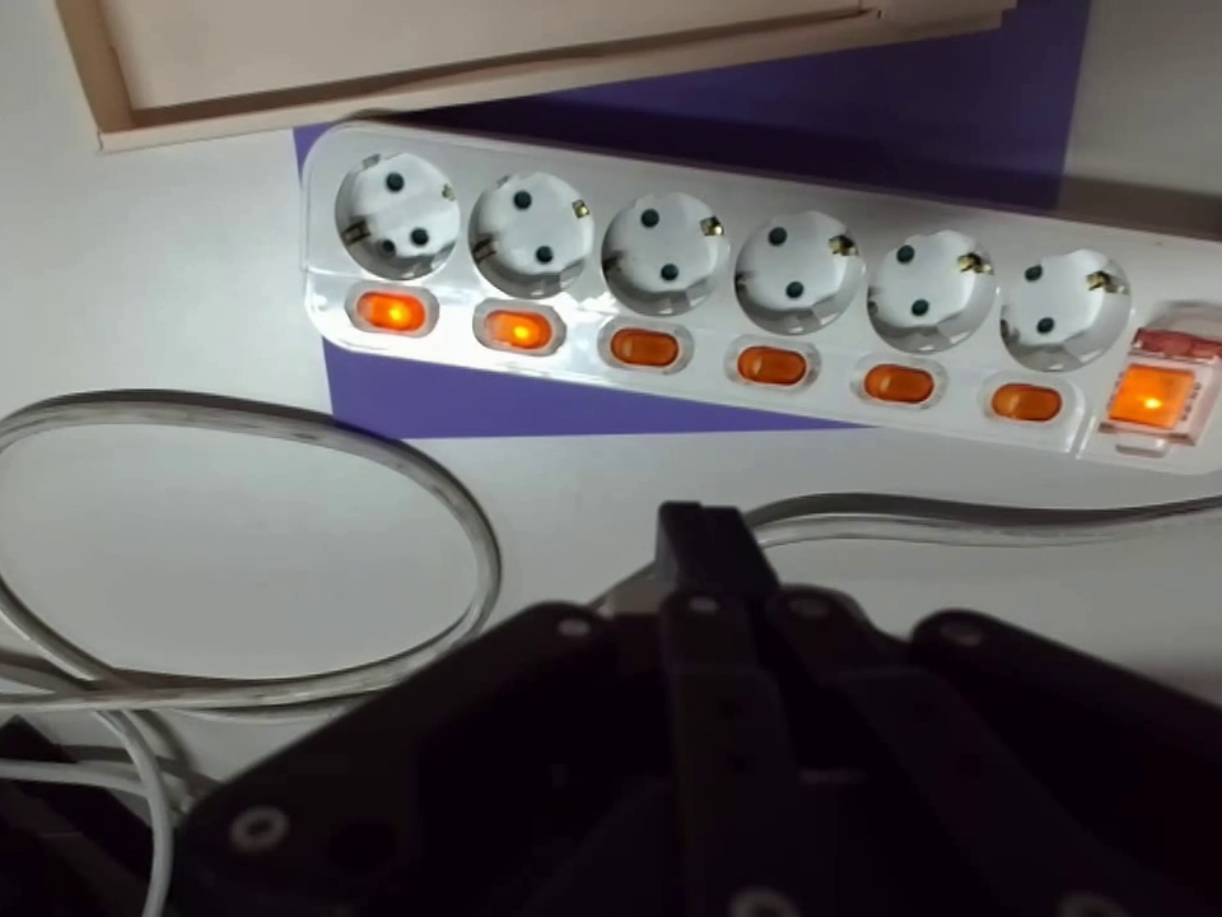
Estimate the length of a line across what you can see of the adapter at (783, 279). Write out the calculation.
Real span ≈ 3.8 cm
Edge pixels: (743, 302), (853, 241)
Span in pixels = √((853 − 743)² + (302 − 241)²) = 126 px
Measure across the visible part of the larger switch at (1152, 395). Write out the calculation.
Real span ≈ 2.4 cm
Edge pixels: (1117, 388), (1190, 403)
Span in pixels = √((1190 − 1117)² + (403 − 388)²) = 75 px
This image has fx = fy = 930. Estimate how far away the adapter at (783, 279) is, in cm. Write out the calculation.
Distance from the camera = focal length × real span / span in pixels = 930 × 3.8 / 126 = 28.0 cm
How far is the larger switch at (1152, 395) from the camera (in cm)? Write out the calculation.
Distance from the camera = focal length × real span / span in pixels = 930 × 2.4 / 75 = 29.8 cm
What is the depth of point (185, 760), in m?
0.433
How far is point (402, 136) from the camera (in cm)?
28.0
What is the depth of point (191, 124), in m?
0.294
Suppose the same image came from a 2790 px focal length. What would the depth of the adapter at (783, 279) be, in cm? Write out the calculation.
Distance from the camera = focal length × real span / span in pixels = 2790 × 3.8 / 126 = 84.1 cm
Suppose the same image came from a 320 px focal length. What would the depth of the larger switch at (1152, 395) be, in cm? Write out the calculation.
Distance from the camera = focal length × real span / span in pixels = 320 × 2.4 / 75 = 10.2 cm
